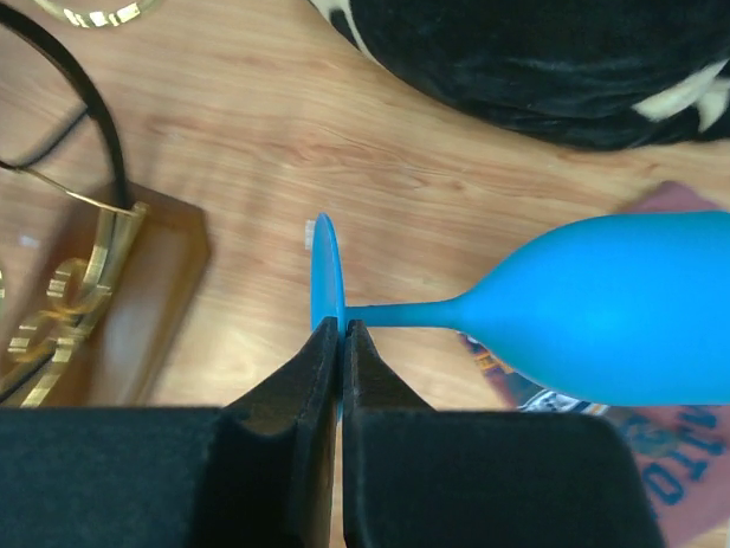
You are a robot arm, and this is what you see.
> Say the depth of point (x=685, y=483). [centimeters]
It's roughly 31.1 cm from the lens.
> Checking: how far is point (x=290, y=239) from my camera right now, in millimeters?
I'd estimate 397 mm.
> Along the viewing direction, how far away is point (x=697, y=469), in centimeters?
Point (x=697, y=469) sits about 31.2 cm away.
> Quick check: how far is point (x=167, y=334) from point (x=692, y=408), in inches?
They're about 15.8 in apart.
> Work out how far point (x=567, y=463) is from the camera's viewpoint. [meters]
Maybe 0.032 m.
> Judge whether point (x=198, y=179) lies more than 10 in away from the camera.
Yes
